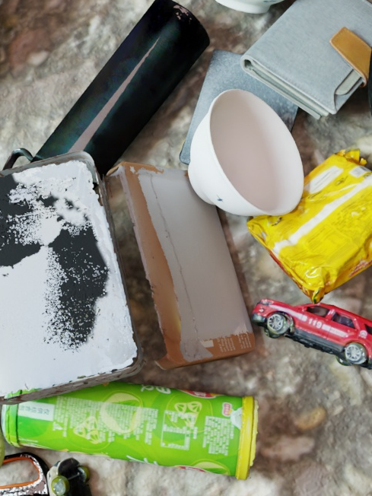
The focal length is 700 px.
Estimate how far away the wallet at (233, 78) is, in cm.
67.5
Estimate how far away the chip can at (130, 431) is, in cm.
61.6
